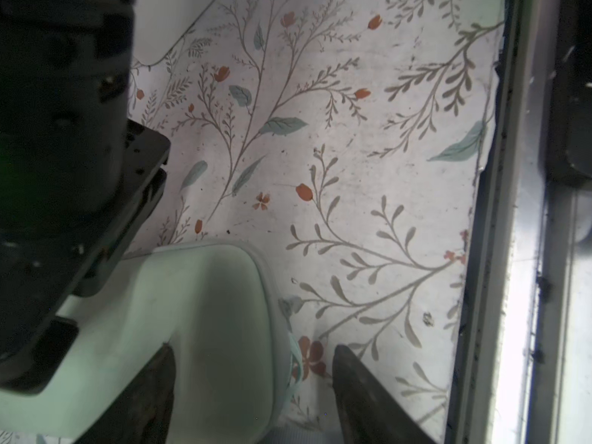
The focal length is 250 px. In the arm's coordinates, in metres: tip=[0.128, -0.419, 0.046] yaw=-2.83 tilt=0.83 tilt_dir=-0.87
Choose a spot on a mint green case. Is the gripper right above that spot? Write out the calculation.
Mint green case: pixel (209, 305)
Where the gripper would land: (269, 352)
Gap right in the picture: about -0.025 m
Gap up in the picture: about 0.017 m
Picture right, in the arm's axes = (cos(yaw), sin(yaw)) = (cos(-2.83), sin(-2.83)) = (-0.952, -0.307)
Picture up, in the arm's axes = (-sin(yaw), cos(yaw)) = (0.307, -0.952)
Move = gap right * picture right + gap up * picture up = -0.025 * (-0.952, -0.307) + 0.017 * (0.307, -0.952) = (0.029, -0.009) m
Goal = tip + move = (0.128, -0.419) + (0.029, -0.009) = (0.157, -0.428) m
Distance to move = sqrt(0.029^2 + (-0.009)^2) = 0.030 m
Lined up (within 0.02 m)? 0.030 >= 0.02, so no
